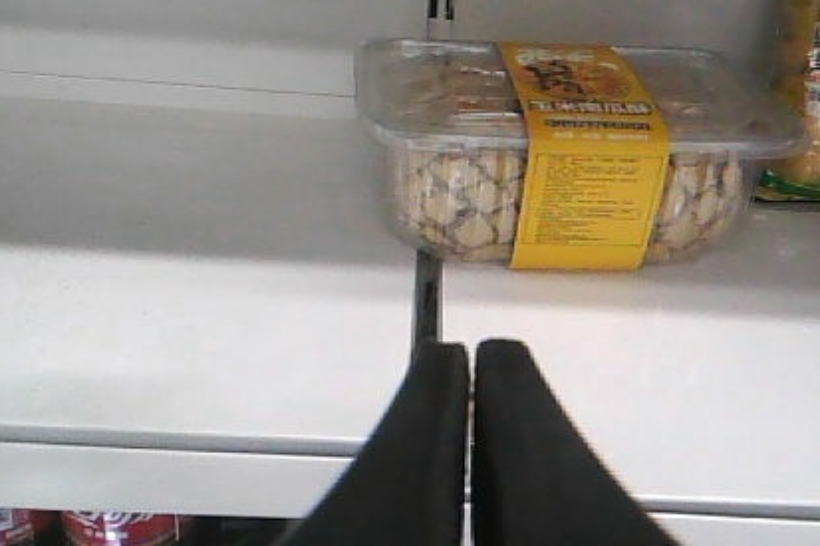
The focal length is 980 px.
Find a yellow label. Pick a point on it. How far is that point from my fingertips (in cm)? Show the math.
Where the fingertips would meet: at (467, 410), depth: about 12.0 cm
Yellow label: at (596, 124), depth: about 48.2 cm
Ahead = object depth - fingertip depth = 48.2 - 12.0 = 36.2 cm
Right of the fingertips: about 6.4 cm
Down from the fingertips: about -5.1 cm
Straight-line distance = sqrt(ahead^2 + right^2 + down^2) = sqrt(36.2^2 + 6.4^2 + (-5.1)^2) = 37.1 cm
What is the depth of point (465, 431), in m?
0.094
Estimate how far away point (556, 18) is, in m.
0.669
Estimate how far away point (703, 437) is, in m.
0.412
